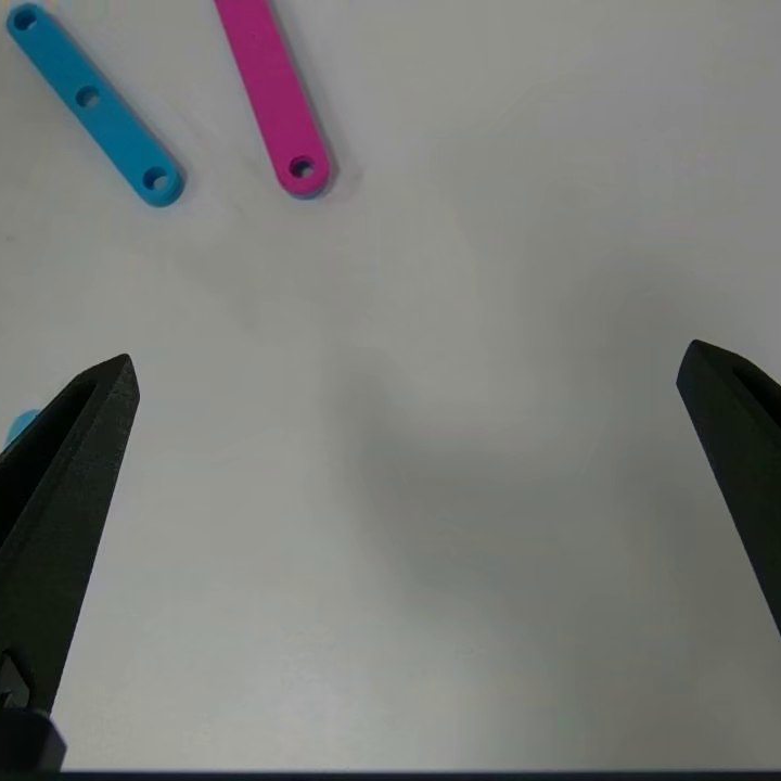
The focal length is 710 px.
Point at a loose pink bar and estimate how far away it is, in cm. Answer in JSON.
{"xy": [276, 99], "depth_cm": 26.5}
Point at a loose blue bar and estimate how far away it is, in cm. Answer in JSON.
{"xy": [95, 102], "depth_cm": 28.3}
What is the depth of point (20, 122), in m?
0.293
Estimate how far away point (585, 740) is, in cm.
21.3
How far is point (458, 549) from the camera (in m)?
0.231
